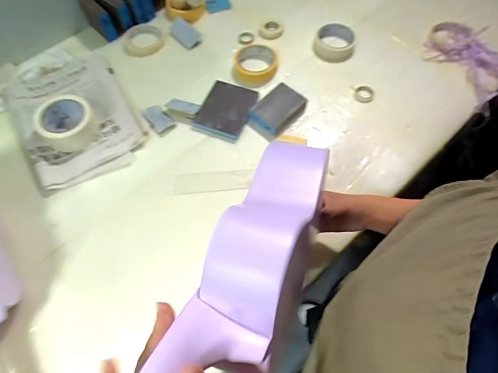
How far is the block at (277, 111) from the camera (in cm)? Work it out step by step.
Edge pixels: (255, 130), (296, 91)
Real size ≈ 11.1 cm
Apparent size = √((296 − 255)² + (130 − 91)²) = 57 px
Focal length ≈ 330 px
Distance = focal length × real size ÷ apparent size = 330 × 11.1 ÷ 57 = 64.3 cm
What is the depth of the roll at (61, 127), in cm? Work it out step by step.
Edge pixels: (33, 123), (98, 123)
Real size ≈ 12.5 cm
Apparent size = 98 − 33 = 65 px
Distance = focal length × real size ÷ apparent size = 330 × 12.5 ÷ 65 = 63.5 cm
